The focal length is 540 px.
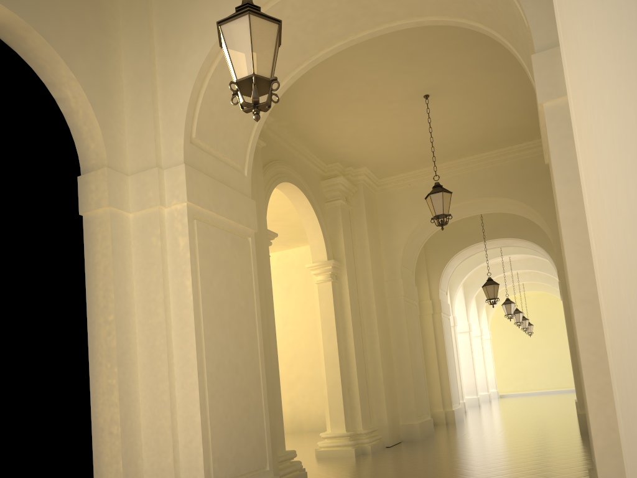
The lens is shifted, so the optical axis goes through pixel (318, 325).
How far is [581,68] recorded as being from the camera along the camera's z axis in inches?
39.4

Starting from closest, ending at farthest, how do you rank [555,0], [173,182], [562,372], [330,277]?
[555,0]
[173,182]
[330,277]
[562,372]

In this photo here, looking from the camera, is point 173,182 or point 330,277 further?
point 330,277

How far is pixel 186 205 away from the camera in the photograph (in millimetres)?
5893

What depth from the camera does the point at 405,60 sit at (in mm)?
8820

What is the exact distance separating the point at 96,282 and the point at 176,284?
33.3 inches

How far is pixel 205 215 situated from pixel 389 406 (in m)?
7.87

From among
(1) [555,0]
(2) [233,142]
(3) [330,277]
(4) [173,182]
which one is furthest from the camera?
(3) [330,277]

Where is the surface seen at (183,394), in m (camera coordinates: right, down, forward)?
(-1.43, 0.73, 5.74)

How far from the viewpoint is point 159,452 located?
5.69 m

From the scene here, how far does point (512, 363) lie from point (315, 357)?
2265 centimetres

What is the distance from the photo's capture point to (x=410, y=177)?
1361 centimetres

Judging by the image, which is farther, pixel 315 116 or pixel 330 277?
pixel 330 277

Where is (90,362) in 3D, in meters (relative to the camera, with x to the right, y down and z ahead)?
(-2.42, 0.39, 5.78)

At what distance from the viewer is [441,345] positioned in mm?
17609

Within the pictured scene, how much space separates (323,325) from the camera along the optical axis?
12.1 meters

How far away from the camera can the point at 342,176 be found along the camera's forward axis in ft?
40.5

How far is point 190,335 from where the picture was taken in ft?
18.9

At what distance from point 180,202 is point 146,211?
42 centimetres

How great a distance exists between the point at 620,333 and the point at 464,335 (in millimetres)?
26017

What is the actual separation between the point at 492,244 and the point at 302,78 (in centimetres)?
1064

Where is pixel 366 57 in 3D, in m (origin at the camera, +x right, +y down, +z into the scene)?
(0.76, -4.26, 8.66)

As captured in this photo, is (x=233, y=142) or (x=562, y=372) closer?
(x=233, y=142)
